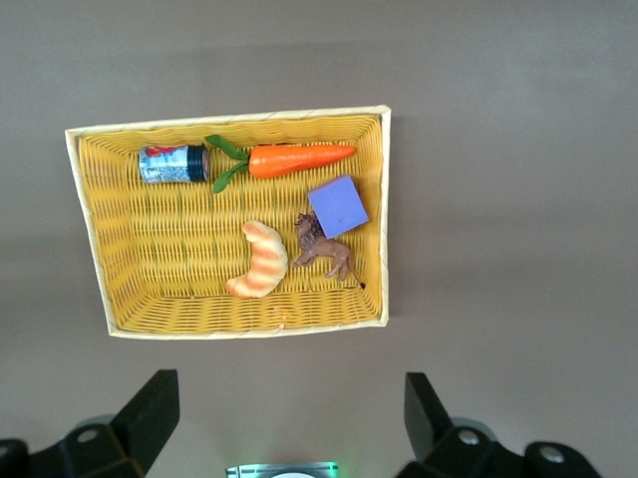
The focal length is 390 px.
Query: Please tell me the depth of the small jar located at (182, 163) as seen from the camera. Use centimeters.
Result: Its depth is about 48 cm.
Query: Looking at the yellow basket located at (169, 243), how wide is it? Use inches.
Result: My estimate is 15 in.
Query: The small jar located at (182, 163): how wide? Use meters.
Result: Close to 0.04 m.
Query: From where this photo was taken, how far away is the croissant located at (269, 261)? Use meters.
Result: That's 0.53 m.
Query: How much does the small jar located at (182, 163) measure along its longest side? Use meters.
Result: I'd put the small jar located at (182, 163) at 0.08 m.
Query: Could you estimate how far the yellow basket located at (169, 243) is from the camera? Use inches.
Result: It's roughly 22 in from the lens.
